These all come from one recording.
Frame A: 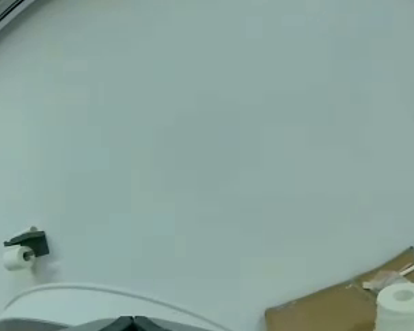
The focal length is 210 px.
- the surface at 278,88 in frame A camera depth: 70 cm
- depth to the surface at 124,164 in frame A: 65 cm
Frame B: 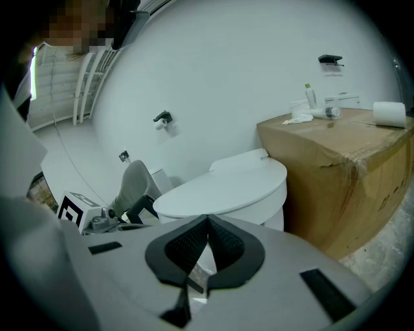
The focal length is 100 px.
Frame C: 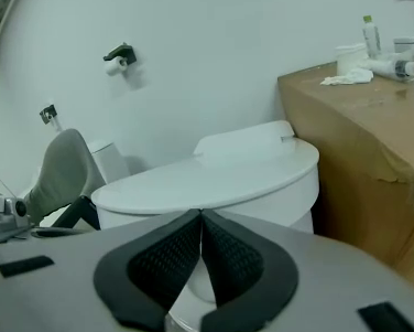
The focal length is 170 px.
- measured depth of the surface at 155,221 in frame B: 49 cm
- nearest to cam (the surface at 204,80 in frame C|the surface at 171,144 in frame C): the surface at 204,80 in frame C
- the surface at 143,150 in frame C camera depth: 115 cm
